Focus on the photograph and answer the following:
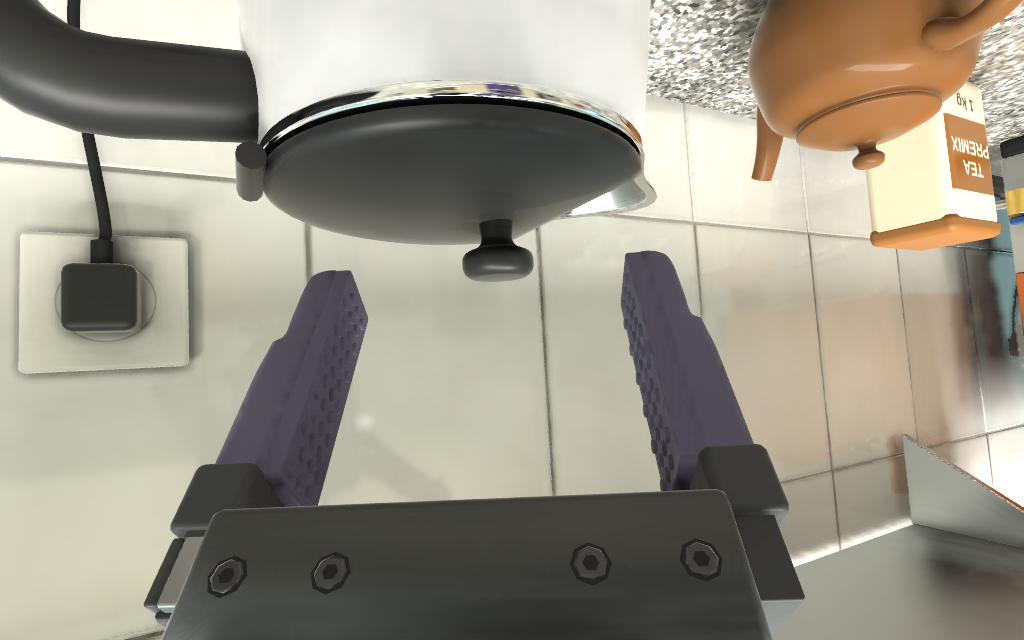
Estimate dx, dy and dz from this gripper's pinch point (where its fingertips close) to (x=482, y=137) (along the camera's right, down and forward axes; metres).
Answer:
(-0.001, -0.033, -0.010)

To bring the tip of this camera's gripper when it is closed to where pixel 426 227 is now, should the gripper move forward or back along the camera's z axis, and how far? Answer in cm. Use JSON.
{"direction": "forward", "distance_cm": 4.7}

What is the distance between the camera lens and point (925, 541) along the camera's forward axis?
64.0 cm

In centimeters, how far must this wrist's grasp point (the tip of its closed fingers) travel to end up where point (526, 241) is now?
36.2

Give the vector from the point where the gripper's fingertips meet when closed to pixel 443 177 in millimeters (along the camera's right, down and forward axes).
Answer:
(-12, -28, 5)

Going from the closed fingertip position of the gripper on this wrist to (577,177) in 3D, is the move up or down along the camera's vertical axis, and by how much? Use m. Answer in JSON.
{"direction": "up", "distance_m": 0.031}

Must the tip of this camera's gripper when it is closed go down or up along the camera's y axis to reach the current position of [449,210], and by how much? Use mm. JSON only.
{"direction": "up", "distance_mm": 25}

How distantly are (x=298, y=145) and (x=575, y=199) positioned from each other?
0.261 feet

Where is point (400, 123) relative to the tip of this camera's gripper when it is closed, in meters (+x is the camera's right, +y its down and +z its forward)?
(-0.019, -0.035, -0.015)

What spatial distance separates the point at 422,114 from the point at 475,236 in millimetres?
83

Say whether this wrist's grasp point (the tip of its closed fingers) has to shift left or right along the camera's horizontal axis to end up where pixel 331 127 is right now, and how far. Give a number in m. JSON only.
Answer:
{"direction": "left", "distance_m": 0.035}

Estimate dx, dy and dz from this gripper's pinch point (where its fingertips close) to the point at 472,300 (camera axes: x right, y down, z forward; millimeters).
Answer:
(-29, -9, 326)

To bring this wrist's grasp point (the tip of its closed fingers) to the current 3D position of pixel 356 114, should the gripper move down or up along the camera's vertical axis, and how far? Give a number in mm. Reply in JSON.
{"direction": "up", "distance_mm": 38}

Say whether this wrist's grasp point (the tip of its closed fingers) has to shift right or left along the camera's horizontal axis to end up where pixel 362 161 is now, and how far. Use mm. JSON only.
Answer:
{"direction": "left", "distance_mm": 31}

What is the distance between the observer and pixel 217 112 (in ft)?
0.443

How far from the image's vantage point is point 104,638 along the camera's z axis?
32.3 cm

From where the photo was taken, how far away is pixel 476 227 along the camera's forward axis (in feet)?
0.594

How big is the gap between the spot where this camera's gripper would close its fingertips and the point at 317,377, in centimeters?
4.7

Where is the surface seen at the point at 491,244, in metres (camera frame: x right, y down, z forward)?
(-0.007, -0.024, 0.170)

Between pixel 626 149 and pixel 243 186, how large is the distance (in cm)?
10.5
